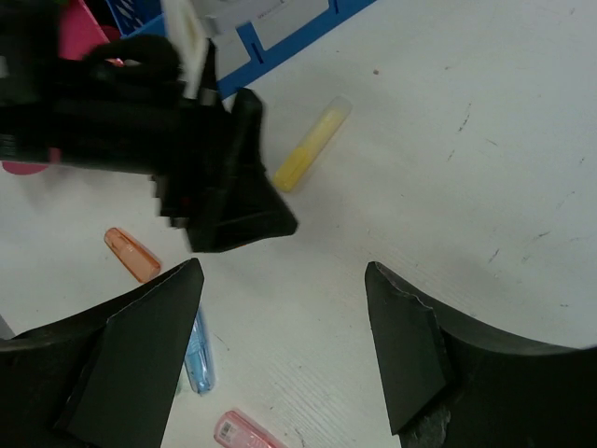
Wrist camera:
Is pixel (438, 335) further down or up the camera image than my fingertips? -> Down
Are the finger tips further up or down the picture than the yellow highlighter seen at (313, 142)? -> Down
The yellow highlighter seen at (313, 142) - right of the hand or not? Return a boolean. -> True
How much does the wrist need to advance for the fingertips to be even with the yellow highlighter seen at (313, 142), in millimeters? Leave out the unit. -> 230
